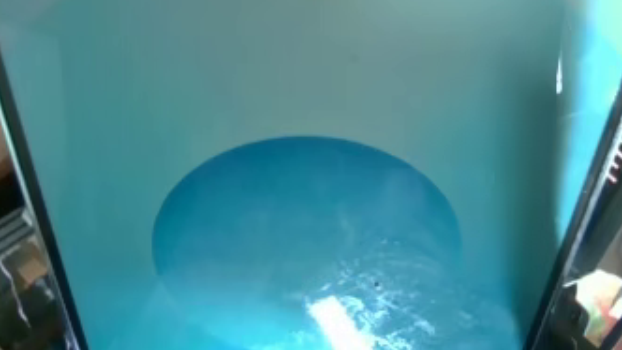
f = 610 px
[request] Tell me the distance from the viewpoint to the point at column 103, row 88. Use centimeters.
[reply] 6.5 cm.
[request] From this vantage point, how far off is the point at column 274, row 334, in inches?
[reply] 3.4 in.
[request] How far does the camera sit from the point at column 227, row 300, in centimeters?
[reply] 8.2 cm.
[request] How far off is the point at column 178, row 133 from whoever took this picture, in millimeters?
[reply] 68 mm.
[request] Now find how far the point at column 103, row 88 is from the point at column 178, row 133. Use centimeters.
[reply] 0.9 cm.
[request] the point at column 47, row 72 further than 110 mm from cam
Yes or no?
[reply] No.
